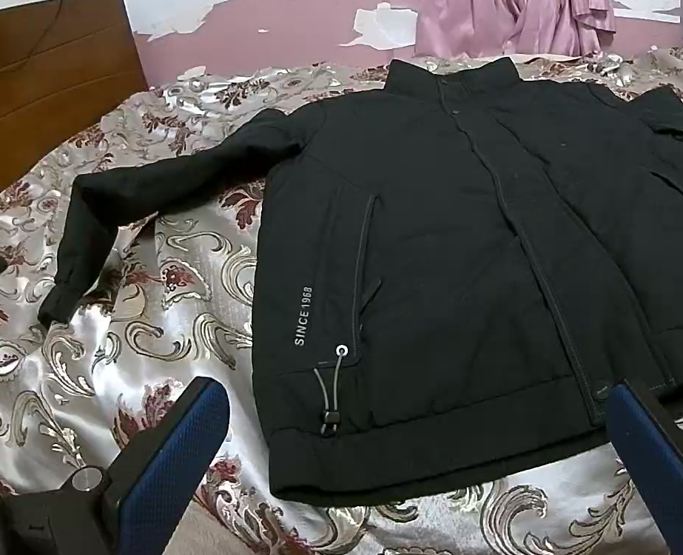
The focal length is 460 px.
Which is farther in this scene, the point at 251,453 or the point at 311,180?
the point at 311,180

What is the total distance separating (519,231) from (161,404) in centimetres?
28.8

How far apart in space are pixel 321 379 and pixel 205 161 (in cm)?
30.7

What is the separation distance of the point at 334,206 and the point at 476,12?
1.227 m

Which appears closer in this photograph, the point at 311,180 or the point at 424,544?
the point at 424,544

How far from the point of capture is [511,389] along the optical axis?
0.832 ft

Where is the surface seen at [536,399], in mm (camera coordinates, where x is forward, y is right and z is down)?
(246, 112, 74)

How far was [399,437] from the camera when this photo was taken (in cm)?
26.0

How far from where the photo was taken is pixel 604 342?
24.3 centimetres

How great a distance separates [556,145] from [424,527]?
40.0cm

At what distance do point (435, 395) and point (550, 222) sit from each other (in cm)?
16.6

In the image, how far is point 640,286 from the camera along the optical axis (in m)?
0.259

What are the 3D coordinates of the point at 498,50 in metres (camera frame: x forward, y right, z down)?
(1.311, 0.497, -0.752)

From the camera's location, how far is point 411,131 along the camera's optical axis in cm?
52.9

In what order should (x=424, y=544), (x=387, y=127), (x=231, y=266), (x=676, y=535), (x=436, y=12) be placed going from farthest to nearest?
(x=436, y=12) → (x=387, y=127) → (x=231, y=266) → (x=424, y=544) → (x=676, y=535)

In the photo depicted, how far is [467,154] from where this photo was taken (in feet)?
1.507

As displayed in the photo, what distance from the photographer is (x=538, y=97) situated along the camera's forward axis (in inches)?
23.26

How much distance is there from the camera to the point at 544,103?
562 millimetres

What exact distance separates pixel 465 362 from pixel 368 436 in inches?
2.94

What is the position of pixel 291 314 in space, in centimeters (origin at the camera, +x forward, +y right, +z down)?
(33.0, -3.6, 2.7)

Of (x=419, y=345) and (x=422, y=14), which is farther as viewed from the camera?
(x=422, y=14)

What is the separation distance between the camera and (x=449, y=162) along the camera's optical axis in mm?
446

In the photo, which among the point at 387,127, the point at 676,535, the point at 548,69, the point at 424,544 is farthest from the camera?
the point at 548,69
